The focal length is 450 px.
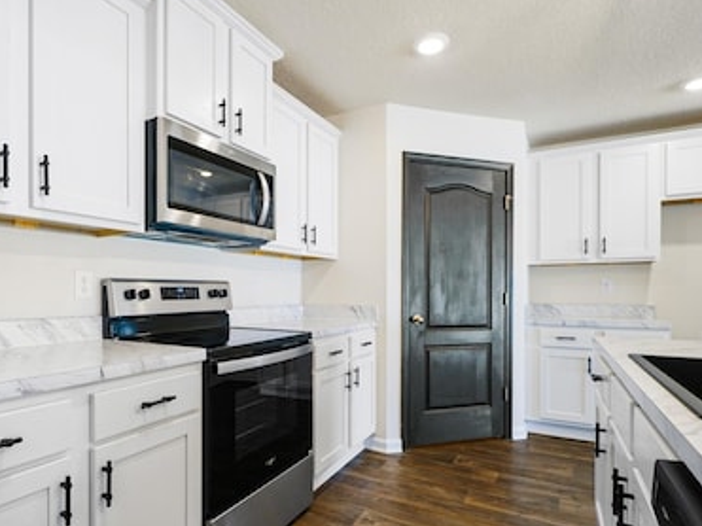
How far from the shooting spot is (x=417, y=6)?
2.18m

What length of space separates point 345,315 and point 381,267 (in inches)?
16.7

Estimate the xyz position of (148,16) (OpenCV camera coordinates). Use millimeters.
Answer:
(-797, -954, 1754)

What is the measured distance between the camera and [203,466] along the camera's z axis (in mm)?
1489

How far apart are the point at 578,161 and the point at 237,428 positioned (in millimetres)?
3290

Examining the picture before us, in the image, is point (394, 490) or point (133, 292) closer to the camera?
point (133, 292)

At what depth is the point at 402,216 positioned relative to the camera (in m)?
3.16

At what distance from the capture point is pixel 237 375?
1629 mm

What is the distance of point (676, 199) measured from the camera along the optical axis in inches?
136

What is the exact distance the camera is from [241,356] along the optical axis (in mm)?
1648

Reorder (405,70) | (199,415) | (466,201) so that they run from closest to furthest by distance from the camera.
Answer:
1. (199,415)
2. (405,70)
3. (466,201)

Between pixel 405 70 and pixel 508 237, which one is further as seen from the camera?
pixel 508 237

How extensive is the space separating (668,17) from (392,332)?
7.17ft

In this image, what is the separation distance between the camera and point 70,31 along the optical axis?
148cm

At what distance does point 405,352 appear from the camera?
10.1ft

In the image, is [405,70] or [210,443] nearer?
[210,443]

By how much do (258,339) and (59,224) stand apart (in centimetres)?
85

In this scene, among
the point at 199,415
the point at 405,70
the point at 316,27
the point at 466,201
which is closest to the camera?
the point at 199,415

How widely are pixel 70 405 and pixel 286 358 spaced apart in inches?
36.9

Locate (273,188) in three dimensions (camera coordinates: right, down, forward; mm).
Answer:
(-418, -384, 2343)

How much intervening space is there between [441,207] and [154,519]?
2.61 metres

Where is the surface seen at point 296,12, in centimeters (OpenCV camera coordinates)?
(-28, -119, 221)

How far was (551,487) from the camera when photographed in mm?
2492
